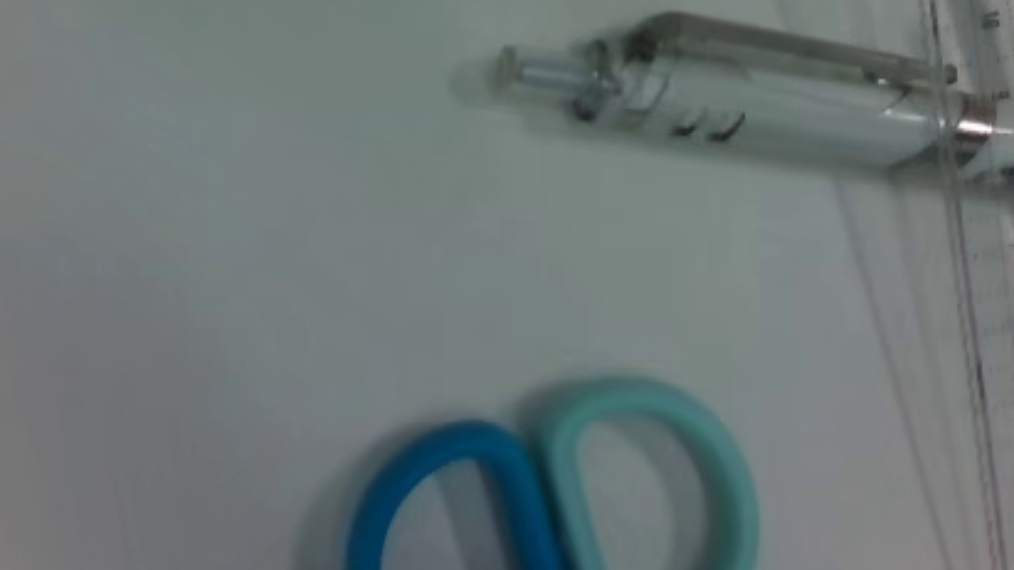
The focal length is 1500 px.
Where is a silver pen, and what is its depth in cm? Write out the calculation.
Location: (810, 107)
Edges: (788, 163), (810, 37)
Size in the image = √((810 - 788)² + (163 - 37)²) = 128 px
Actual size ≈ 1.7 cm
Depth = focal length · actual size / size in the image = 1500 · 1.7 / 128 = 19.9 cm
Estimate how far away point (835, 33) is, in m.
0.204
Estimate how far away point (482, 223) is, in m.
0.193
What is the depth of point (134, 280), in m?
0.185
